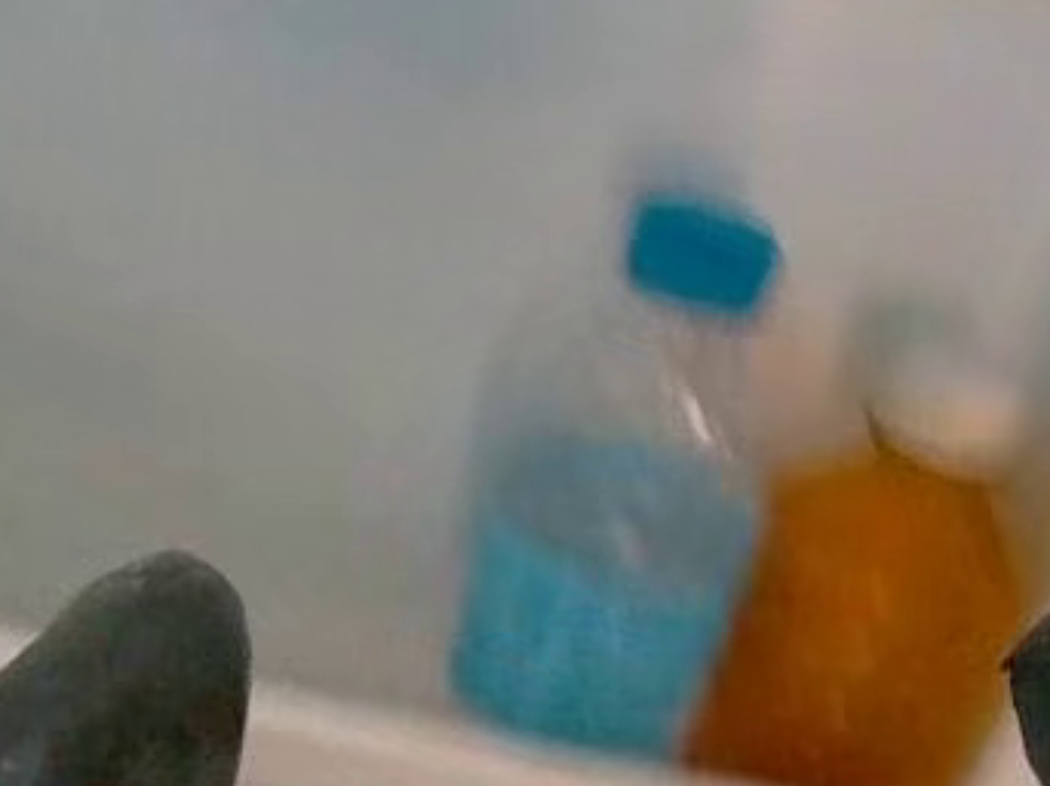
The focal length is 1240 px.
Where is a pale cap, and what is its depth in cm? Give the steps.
Location: (953, 422)
Endpoints: (867, 312), (1005, 468)
Size in the image = √((1005 - 867)² + (468 - 312)²) = 208 px
Real size ≈ 4.5 cm
Depth = focal length × real size / size in the image = 1240 × 4.5 / 208 = 26.8 cm
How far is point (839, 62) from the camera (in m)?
0.24
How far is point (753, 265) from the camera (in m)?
0.24
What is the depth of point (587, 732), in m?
0.27
